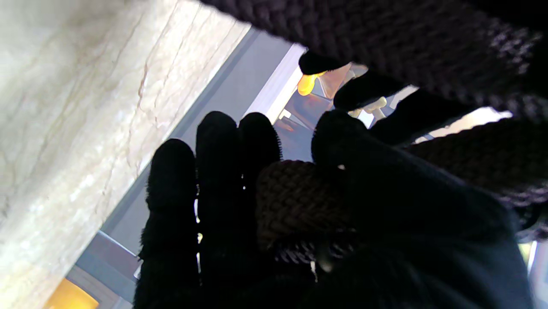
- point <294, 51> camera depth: 44.7 cm.
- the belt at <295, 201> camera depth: 7.7 cm.
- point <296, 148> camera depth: 39.9 cm.
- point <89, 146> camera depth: 22.0 cm.
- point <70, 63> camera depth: 15.4 cm.
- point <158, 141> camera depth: 36.6 cm.
